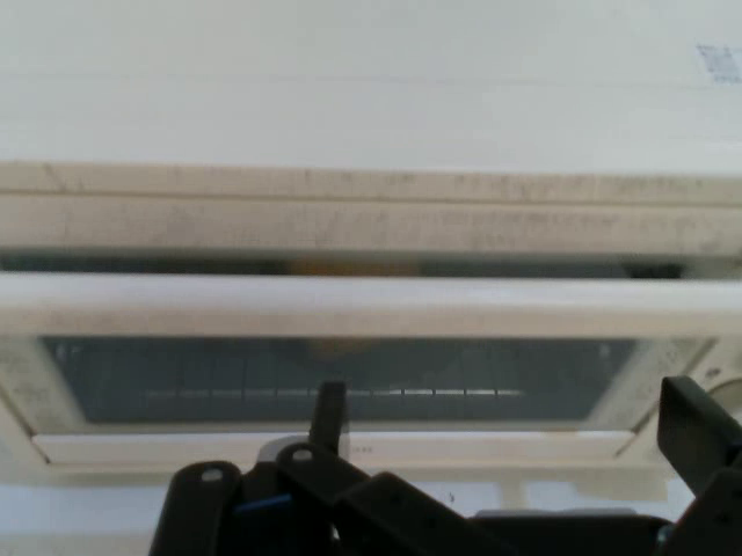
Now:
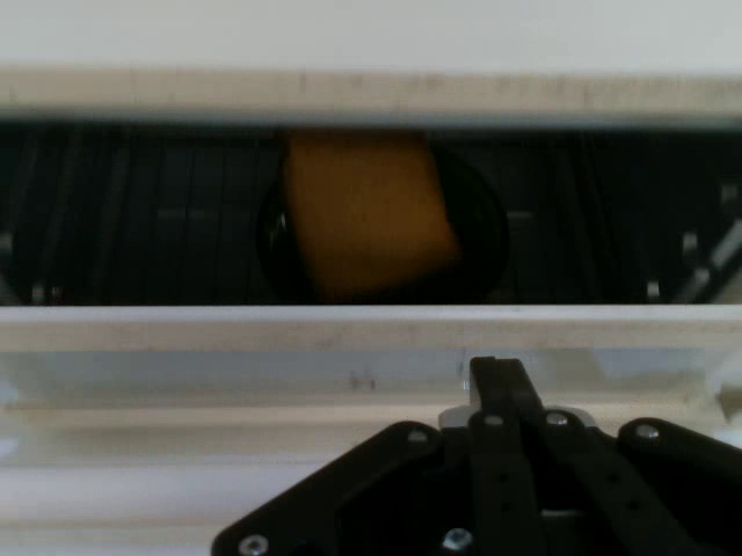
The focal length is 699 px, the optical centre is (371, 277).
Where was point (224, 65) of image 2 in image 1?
[247, 164]
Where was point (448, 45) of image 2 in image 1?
[418, 150]
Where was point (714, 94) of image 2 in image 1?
[622, 187]
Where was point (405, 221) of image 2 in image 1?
hidden
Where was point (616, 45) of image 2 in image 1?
[546, 151]
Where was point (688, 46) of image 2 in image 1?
[601, 152]
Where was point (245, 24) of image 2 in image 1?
[263, 133]
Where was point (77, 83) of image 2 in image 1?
[133, 177]
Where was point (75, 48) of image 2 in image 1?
[133, 150]
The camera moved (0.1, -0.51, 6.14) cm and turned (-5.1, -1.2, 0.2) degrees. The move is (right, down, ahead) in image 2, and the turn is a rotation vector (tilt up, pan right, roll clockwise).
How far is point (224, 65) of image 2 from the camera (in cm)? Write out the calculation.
In image 1: (247, 164)
Lens distortion: small
Without the rotation = (247, 164) rotated by (5.1, 1.2, -0.2) degrees = (259, 100)
Disparity in x = 259 − 224 = 35 px
Pixels from centre = 259 − 371 = -112 px
Depth = (focal length × move right − pixels from centre × move ahead) / disparity = (699 × 0.1 − (-112) × 6.14) / 35 = (69.9 − (-687.68)) / 35 = 757.58 / 35 = 21.6 cm
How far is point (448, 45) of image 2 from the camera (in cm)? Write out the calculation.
In image 1: (418, 150)
Lens distortion: small
Without the rotation = (418, 150) rotated by (5.1, 1.2, -0.2) degrees = (433, 84)
Disparity in y = 84 − 45 = 39 px
Pixels from centre = 84 − 277 = -193 px
Depth = (focal length × move down − pixels from centre × move ahead) / disparity = (699 × (-0.51) − (-193) × 6.14) / 39 = (-356.49 − (-1185.02)) / 39 = 828.53 / 39 = 21.2 cm
